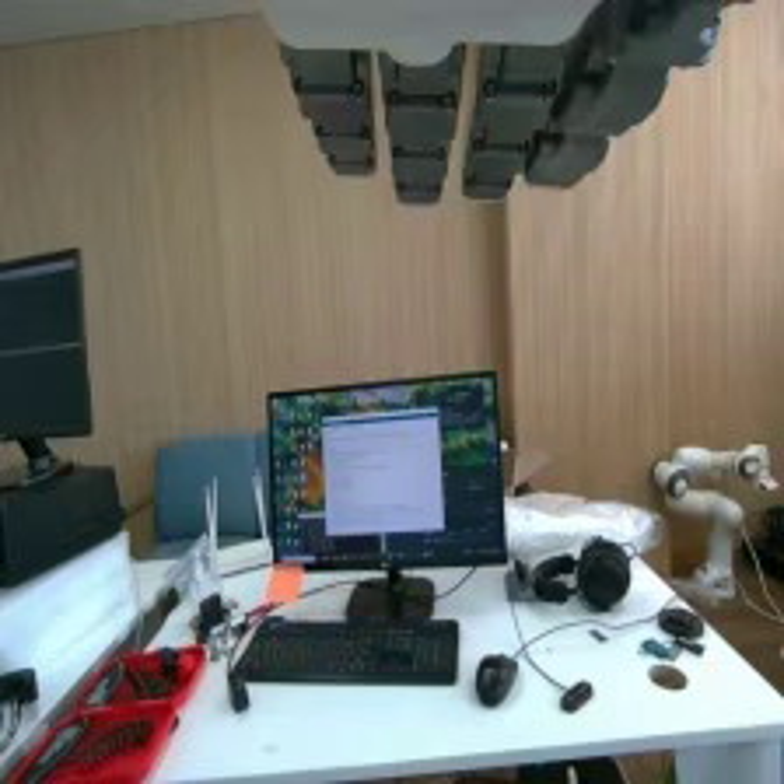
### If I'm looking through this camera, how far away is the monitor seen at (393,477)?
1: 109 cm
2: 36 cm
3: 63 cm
1: 109 cm

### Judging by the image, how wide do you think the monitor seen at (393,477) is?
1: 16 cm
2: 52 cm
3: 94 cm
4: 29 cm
2: 52 cm

